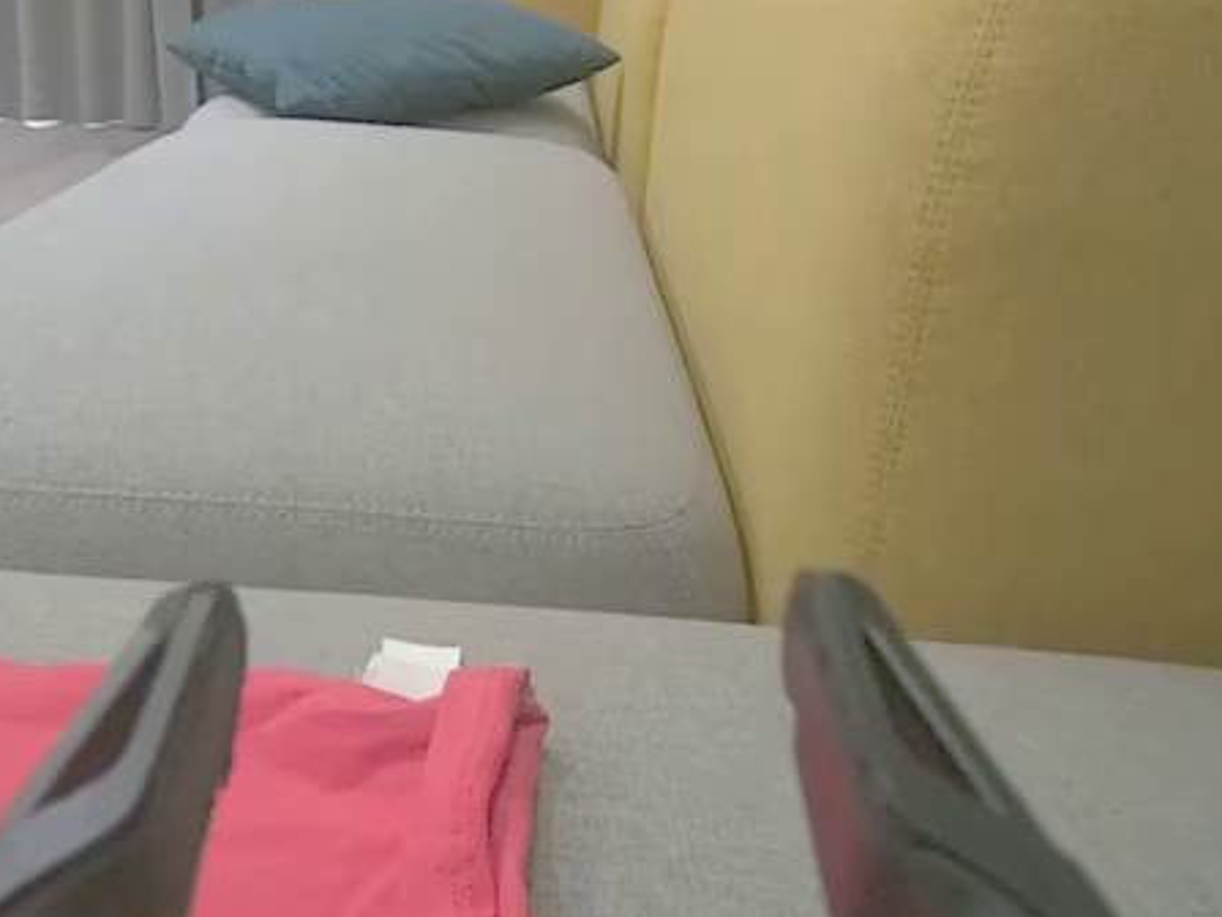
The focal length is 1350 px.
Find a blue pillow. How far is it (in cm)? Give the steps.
Location: (377, 53)
Endpoints: (197, 71), (596, 38)
Apparent size = √((596 − 197)² + (71 − 38)²) = 400 px
Physical size ≈ 53.7 cm
Depth = focal length × physical size ÷ apparent size = 1350 × 53.7 ÷ 400 = 181.2 cm
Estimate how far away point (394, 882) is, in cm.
31.1
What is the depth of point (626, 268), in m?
1.077
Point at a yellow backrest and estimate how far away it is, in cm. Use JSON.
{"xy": [1166, 58], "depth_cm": 49.8}
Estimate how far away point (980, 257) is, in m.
0.537
